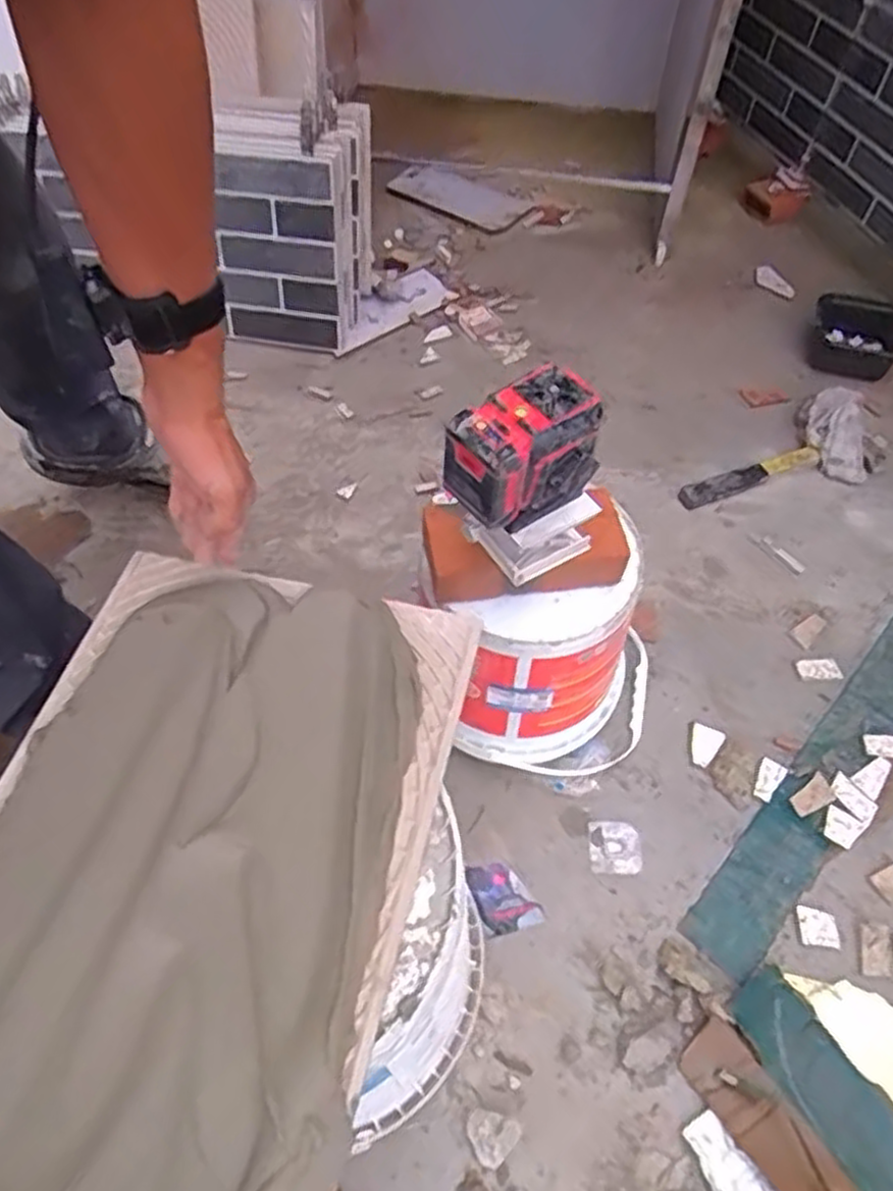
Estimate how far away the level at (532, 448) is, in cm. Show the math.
Endpoints: (444, 488), (600, 397)
True size ≈ 16.0 cm
Apparent size = √((600 - 444)² + (488 - 397)²) = 181 px
Focal length ≈ 780 px
Distance = focal length × true size / apparent size = 780 × 16.0 / 181 = 69.0 cm
